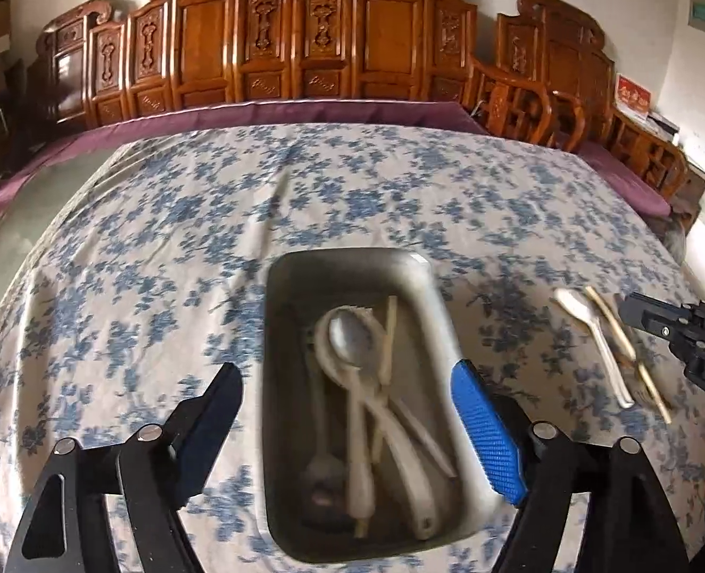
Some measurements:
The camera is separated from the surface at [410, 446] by eighteen centimetres.
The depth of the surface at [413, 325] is twenty-seven centimetres.
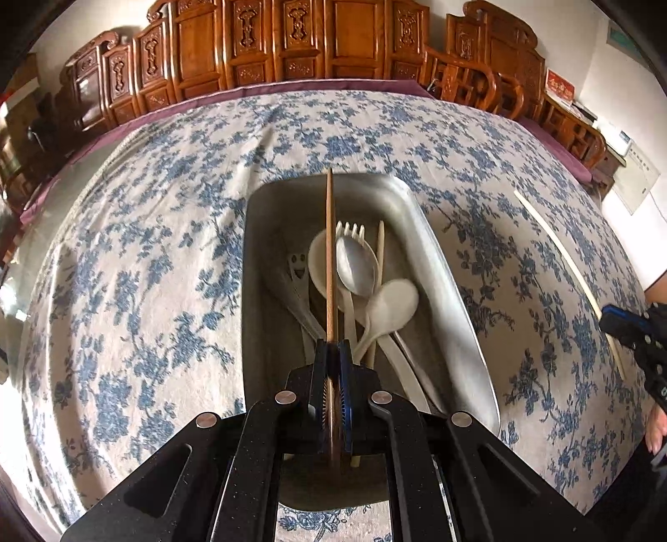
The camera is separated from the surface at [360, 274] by seventeen centimetres.
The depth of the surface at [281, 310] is eighteen centimetres.
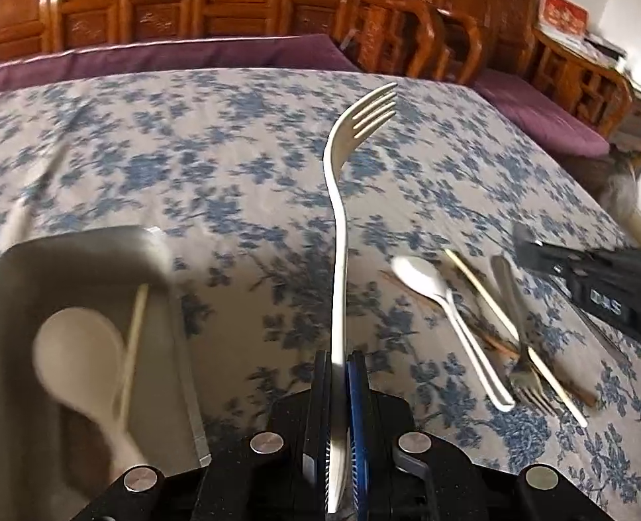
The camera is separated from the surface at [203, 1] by ninety-eight centimetres.
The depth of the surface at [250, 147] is forty-two centimetres.
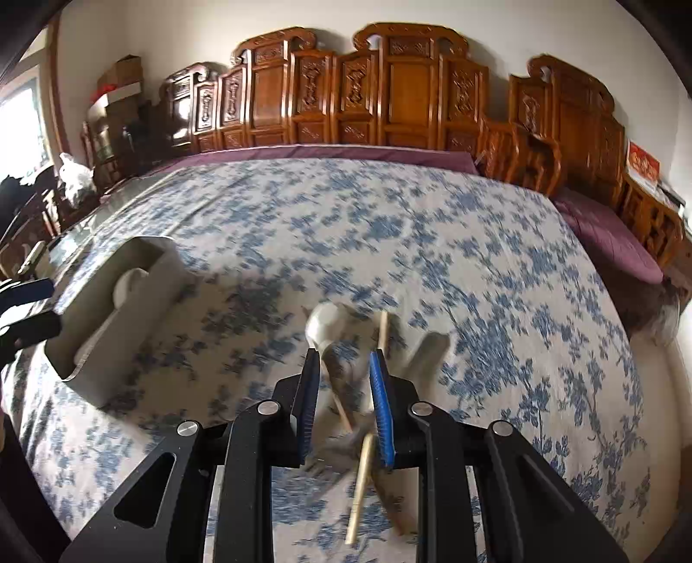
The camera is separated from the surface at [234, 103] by one hundred ten centimetres.
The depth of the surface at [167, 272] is twenty-four centimetres.
